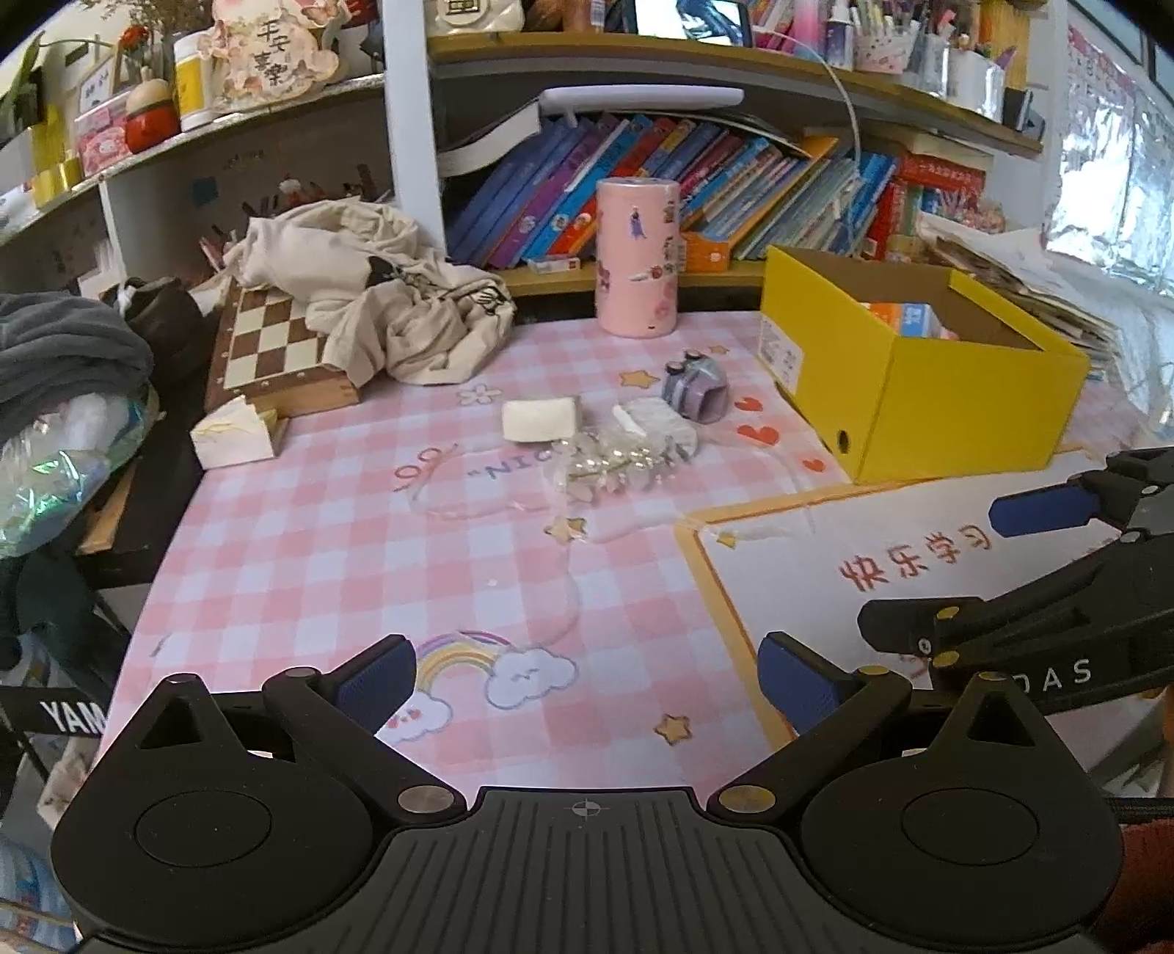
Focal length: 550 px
Q1. Using the camera axes x right, y down, z forward, what are the x, y, z coordinates of the pink cylinder in meters?
A1. [0.044, -0.246, 0.497]

